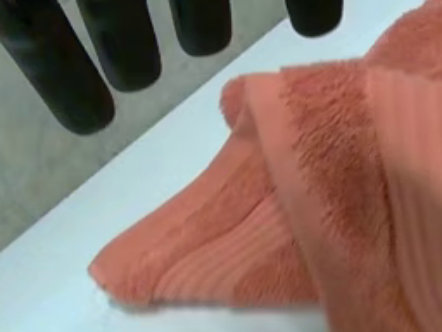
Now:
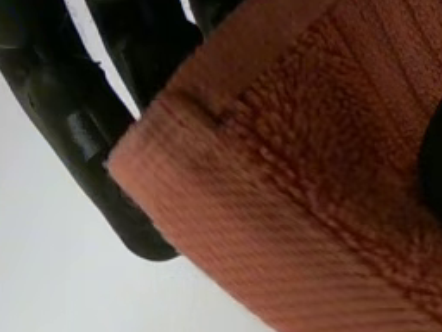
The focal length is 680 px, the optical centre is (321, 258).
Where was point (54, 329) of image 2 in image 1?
out of view
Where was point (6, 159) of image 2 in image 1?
out of view
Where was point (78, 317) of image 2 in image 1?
out of view
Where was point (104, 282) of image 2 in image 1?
out of view
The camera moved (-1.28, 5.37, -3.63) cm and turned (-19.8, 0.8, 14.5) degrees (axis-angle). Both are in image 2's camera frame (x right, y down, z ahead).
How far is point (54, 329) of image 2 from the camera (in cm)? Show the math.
In image 1: out of view, so can't triangulate
Depth by eye ≈ 39.0 cm
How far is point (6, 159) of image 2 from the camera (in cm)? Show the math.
In image 1: out of view, so can't triangulate
Depth by eye ≈ 50.0 cm
